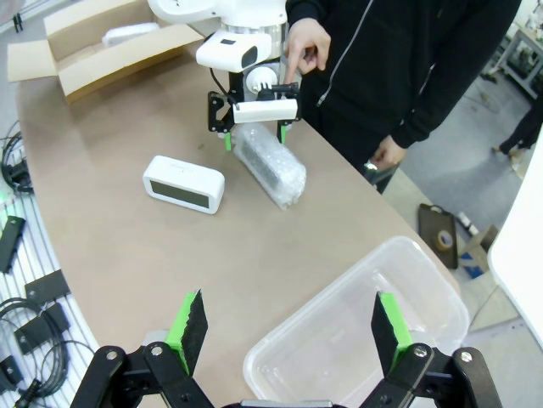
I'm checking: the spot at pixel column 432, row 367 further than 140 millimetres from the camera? No.
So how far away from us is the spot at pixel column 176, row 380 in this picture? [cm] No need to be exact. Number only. 8
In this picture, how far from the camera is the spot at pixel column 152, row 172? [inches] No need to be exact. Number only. 19
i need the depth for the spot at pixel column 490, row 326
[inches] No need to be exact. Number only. 31
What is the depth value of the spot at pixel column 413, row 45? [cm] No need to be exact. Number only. 54
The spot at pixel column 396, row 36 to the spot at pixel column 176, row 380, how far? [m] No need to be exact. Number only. 0.68
